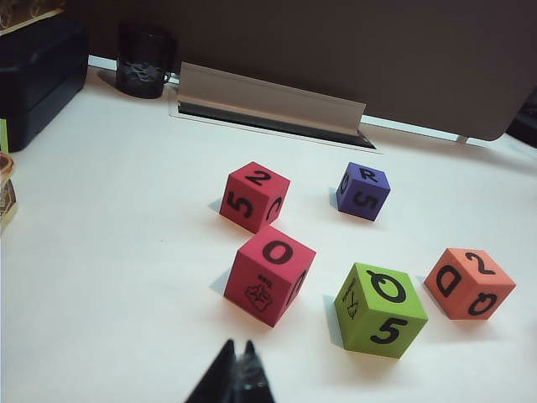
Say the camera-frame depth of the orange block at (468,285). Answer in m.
Approximately 0.363 m.
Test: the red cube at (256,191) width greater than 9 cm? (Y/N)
N
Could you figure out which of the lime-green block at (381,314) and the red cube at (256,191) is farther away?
It would be the red cube.
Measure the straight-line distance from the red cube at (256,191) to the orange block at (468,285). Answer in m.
Approximately 0.222 m.
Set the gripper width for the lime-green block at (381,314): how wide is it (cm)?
I'd estimate 8.0 cm.
